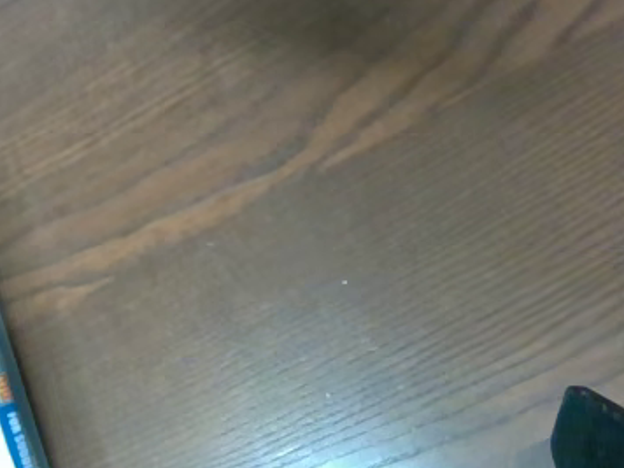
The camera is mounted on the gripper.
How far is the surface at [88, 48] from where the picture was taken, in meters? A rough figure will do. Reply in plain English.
The estimated depth of the surface at [88, 48] from the camera is 0.34 meters.
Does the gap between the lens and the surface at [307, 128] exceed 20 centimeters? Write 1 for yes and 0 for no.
1
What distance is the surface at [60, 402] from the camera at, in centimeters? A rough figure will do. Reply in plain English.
The surface at [60, 402] sits 34 centimeters from the camera.
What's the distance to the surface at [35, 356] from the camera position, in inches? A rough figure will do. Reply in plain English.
The surface at [35, 356] has a depth from the camera of 13 inches.
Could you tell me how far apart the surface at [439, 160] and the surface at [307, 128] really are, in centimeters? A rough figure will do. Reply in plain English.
The vector from the surface at [439, 160] to the surface at [307, 128] has a length of 8 centimeters.
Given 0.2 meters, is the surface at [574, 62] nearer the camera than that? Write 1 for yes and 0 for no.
0
